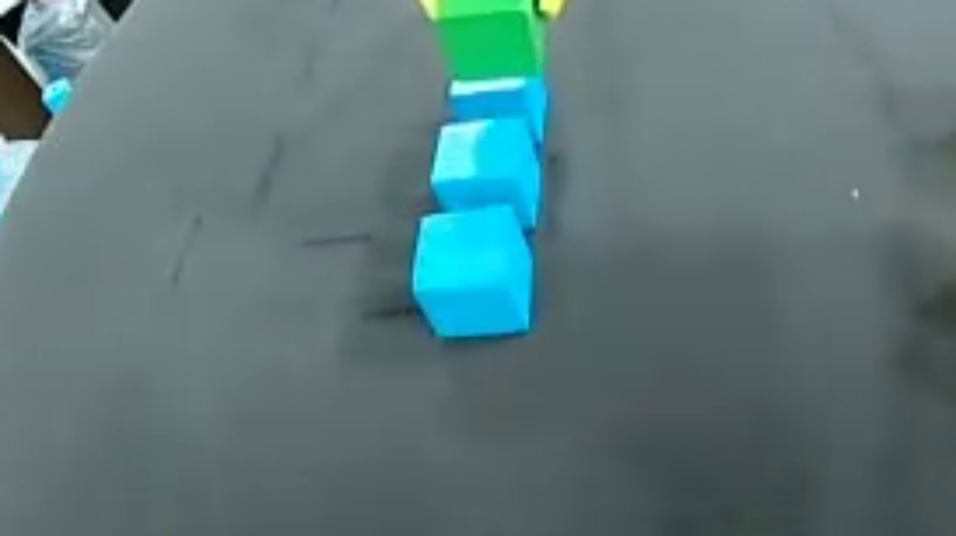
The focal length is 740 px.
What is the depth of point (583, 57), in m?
0.31
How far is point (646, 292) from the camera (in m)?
0.23
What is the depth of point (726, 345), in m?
0.21
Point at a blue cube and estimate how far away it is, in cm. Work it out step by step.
Position in the image: (474, 253)
Edges: (472, 211), (472, 334)
Apparent span = 334 - 211 = 123 px
Real span ≈ 3.9 cm
Depth = focal length * real span / apparent span = 740 * 3.9 / 123 = 23.5 cm
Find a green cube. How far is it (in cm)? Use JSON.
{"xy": [488, 22], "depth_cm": 22.0}
